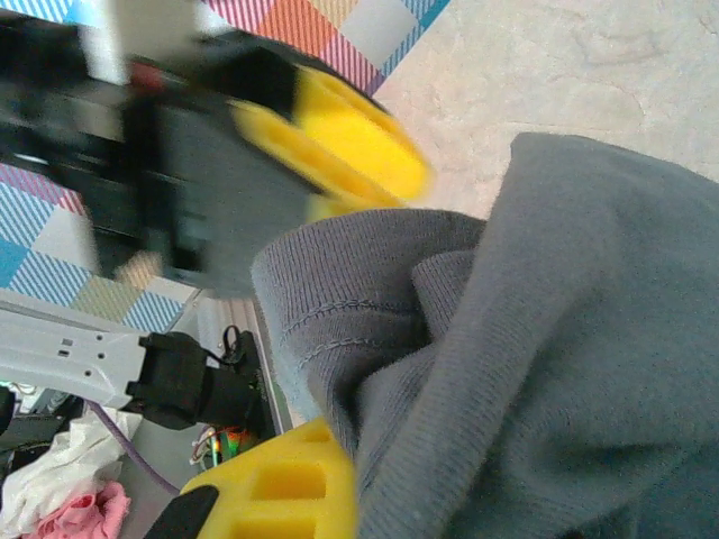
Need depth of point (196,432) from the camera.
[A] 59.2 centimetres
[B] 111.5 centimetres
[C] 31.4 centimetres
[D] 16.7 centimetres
[A] 59.2 centimetres
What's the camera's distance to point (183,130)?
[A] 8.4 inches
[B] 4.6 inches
[B] 4.6 inches
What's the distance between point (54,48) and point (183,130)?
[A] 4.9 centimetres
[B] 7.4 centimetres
[B] 7.4 centimetres
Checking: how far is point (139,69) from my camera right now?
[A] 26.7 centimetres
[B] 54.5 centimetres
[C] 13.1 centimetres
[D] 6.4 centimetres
[C] 13.1 centimetres
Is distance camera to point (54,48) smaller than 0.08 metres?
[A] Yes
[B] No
[B] No
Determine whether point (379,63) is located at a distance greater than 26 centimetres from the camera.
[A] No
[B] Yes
[B] Yes
